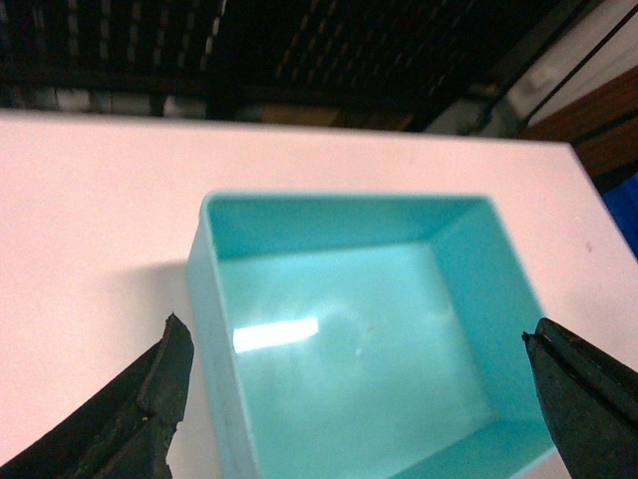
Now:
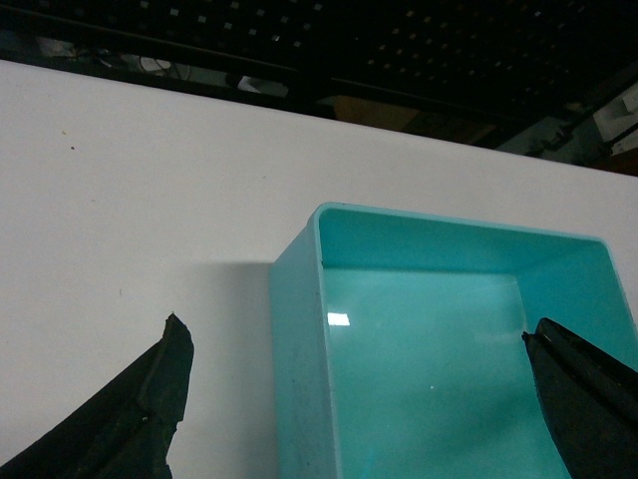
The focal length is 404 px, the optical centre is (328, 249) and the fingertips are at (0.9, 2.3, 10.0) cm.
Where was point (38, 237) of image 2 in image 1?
out of view
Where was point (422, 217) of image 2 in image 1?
[313, 196]
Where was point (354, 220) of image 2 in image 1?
[246, 207]
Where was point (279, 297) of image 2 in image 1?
[194, 291]
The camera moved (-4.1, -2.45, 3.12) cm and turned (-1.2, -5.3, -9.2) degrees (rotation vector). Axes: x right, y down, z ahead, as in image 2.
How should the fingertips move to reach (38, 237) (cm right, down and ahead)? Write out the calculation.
Same point in image 1: out of view, so can't triangulate
Depth ≈ 25.1 cm
Right of the camera ≈ -18.2 cm
Down from the camera ≈ -0.8 cm
Offset = (right, down, depth) − fingertips = (-18.2, -0.8, 25.1) − (0.9, 2.3, 10.0) = (-19.1, -3.1, 15.1) cm
Between the fingers? no
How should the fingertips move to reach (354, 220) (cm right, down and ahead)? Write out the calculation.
Same point in image 1: (246, 207)
Lens distortion: small
Corrected for the turn = (246, 207) rotated by (1.2, 5.3, 9.2) degrees = (292, 190)
Parallax in x = 292 − 354 = -62 px
Pixels from centre = 292 − 328 = -36 px
Depth = (focal length × move right − pixels from centre × move ahead) / parallax = (404 × (-4.1) − (-36) × 3.12) / (-62) = (-1656.4 − (-112.32)) / (-62) = -1544.08 / (-62) = 24.9 cm
Right of the camera = (x − centre x) × depth / focal length = (354 − 328) × 24.9 / 404 = 1.6 cm
Down from the camera = (y − centre y) × depth / focal length = (220 − 249) × 24.9 / 404 = -1.8 cm
Offset = (right, down, depth) − fingertips = (1.6, -1.8, 24.9) − (0.9, 2.3, 10.0) = (0.7, -4.1, 14.9) cm
Between the fingers? no
